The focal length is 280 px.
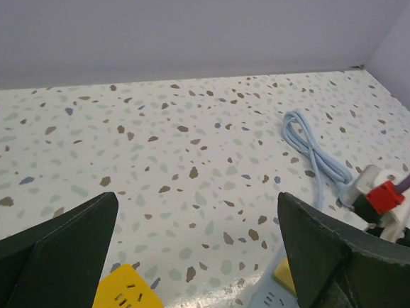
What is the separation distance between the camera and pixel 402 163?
571mm

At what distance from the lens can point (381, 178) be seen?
0.24 meters

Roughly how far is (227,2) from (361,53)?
1.613ft

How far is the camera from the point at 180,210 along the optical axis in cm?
41.8

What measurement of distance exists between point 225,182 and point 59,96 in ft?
1.17

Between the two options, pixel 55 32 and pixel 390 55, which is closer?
pixel 55 32

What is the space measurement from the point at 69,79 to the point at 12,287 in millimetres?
582

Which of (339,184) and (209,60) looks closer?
(339,184)

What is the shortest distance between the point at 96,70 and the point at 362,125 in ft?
1.99

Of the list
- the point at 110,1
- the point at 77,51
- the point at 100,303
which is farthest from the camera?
the point at 77,51

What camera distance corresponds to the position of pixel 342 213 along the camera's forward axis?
464mm

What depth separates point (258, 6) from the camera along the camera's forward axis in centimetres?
58.1

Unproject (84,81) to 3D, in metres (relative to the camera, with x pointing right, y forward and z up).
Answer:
(-0.253, 0.585, 0.153)

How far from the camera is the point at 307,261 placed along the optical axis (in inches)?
4.08

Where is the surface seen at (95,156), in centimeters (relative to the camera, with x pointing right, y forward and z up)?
(-17.9, 45.6, -0.4)

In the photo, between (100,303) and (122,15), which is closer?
(100,303)

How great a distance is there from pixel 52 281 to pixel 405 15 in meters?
0.95

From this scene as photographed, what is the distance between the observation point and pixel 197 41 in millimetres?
600

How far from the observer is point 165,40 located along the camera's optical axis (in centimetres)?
57.5

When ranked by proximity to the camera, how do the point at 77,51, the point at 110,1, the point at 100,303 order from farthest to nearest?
the point at 77,51
the point at 110,1
the point at 100,303

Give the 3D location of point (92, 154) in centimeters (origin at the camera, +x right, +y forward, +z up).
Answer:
(-18.6, 45.8, -0.1)

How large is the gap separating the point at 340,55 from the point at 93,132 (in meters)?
0.70

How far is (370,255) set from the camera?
6.7 centimetres
